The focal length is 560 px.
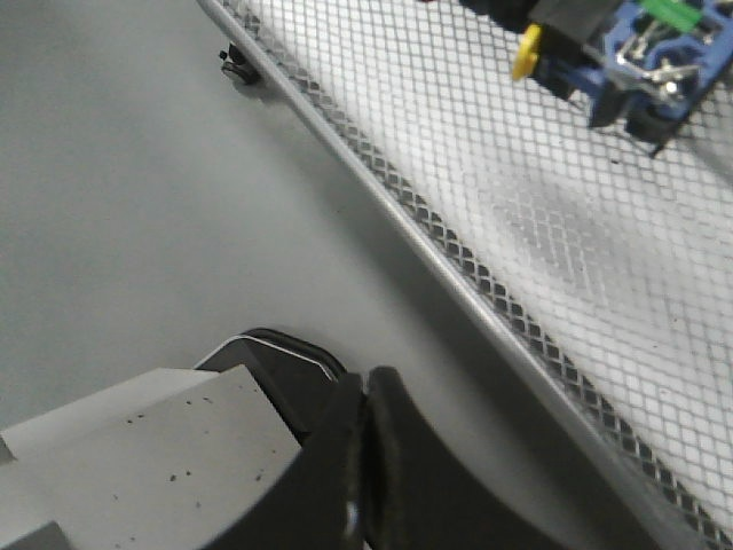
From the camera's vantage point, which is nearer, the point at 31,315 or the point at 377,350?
the point at 377,350

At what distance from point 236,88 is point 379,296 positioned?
559 millimetres

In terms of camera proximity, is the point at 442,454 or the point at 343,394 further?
the point at 343,394

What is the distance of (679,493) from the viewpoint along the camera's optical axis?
20.8 cm

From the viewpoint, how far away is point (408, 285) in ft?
3.30

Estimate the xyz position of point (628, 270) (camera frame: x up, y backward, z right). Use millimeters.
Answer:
(-4, -223, 104)

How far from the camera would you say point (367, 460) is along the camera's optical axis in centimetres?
8.8

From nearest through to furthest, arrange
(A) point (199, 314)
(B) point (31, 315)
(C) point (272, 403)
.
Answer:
(C) point (272, 403) → (A) point (199, 314) → (B) point (31, 315)

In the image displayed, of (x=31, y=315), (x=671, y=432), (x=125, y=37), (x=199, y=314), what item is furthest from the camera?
(x=125, y=37)

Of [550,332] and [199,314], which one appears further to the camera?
[199,314]

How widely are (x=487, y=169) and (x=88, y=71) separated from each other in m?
1.33

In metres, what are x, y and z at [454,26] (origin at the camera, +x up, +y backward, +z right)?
(0.109, -0.265, 0.043)

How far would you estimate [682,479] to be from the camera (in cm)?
20.7

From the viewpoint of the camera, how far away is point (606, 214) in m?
0.23

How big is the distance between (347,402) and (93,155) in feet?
4.36

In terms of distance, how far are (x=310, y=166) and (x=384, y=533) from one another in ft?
3.50

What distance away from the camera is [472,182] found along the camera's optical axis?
24.5 cm

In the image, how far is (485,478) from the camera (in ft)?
3.00

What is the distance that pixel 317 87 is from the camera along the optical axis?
0.28 m

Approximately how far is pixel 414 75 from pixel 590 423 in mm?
168

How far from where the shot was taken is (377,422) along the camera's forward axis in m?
0.09

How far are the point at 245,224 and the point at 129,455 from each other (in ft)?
2.08

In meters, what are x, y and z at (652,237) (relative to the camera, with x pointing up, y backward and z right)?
(0.009, -0.223, 0.114)
